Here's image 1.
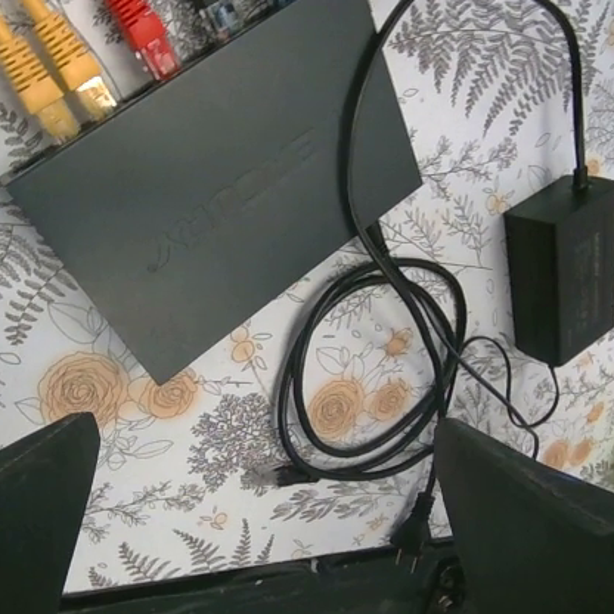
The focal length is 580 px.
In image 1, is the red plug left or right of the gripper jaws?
left

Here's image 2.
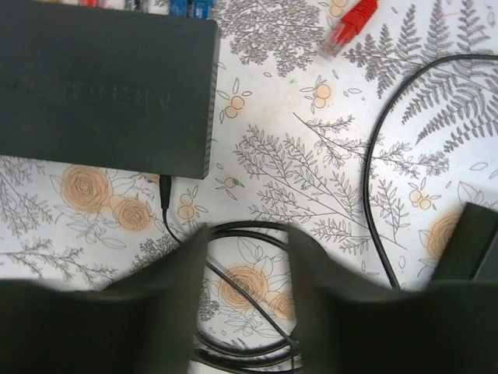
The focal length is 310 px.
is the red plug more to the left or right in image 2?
right

